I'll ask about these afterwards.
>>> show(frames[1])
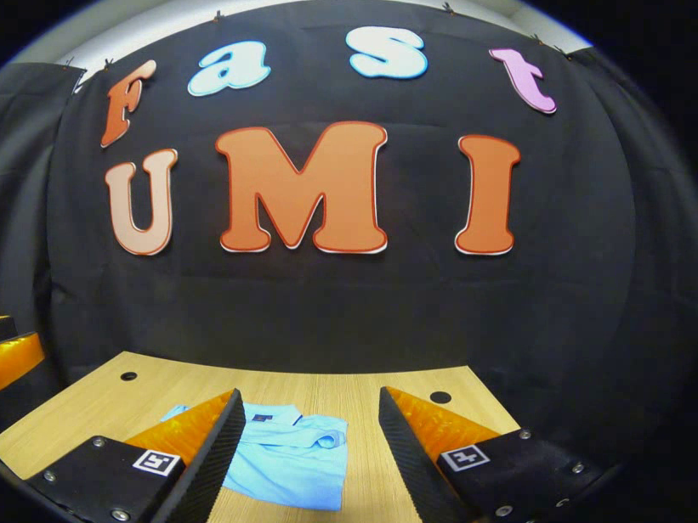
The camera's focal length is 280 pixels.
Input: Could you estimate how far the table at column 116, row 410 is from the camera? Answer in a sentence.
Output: The table at column 116, row 410 is at a depth of 33.5 cm.
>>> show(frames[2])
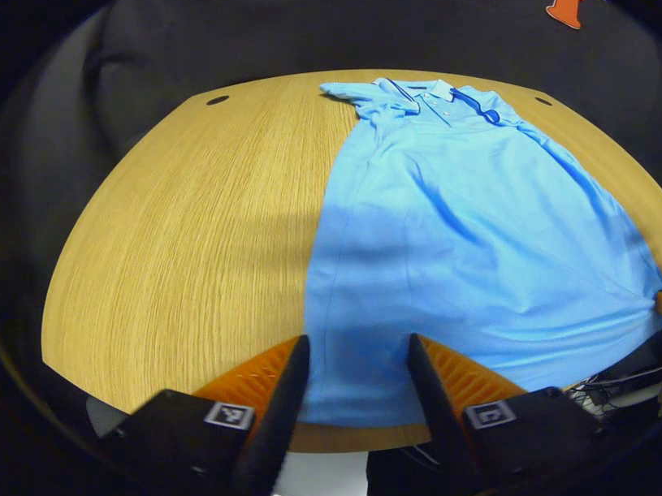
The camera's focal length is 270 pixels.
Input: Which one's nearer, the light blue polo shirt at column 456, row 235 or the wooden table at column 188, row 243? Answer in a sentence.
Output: Of the light blue polo shirt at column 456, row 235 and the wooden table at column 188, row 243, the shallower in depth is the light blue polo shirt.
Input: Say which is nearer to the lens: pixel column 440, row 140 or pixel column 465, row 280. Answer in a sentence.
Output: In the depth comparison of pixel column 440, row 140 and pixel column 465, row 280, the closer one is pixel column 465, row 280.
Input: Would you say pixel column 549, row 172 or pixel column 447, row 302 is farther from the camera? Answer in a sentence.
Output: Of the pair pixel column 549, row 172 and pixel column 447, row 302, the one farther out is pixel column 549, row 172.
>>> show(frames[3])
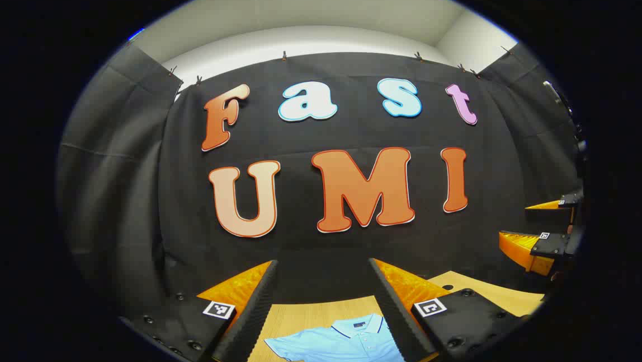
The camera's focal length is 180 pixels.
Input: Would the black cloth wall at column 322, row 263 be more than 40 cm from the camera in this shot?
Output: yes
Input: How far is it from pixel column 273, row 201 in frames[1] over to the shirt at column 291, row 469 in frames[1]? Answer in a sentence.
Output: Measured in 3D, the distance from pixel column 273, row 201 in frames[1] to the shirt at column 291, row 469 in frames[1] is 56.4 cm.
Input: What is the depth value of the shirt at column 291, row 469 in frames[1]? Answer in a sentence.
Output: The camera is separated from the shirt at column 291, row 469 in frames[1] by 30.0 cm.
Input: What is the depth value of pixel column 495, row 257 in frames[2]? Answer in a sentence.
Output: The distance between the lens and pixel column 495, row 257 in frames[2] is 16.7 cm.
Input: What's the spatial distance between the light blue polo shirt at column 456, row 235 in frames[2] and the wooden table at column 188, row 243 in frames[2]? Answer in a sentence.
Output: A string stretched from the light blue polo shirt at column 456, row 235 in frames[2] to the wooden table at column 188, row 243 in frames[2] would measure 22.9 cm.
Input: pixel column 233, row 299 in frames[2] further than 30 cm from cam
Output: no
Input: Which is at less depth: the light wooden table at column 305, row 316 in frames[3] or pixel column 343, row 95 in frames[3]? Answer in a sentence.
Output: Checking the light wooden table at column 305, row 316 in frames[3] against pixel column 343, row 95 in frames[3], the one with less depth is the light wooden table at column 305, row 316 in frames[3].
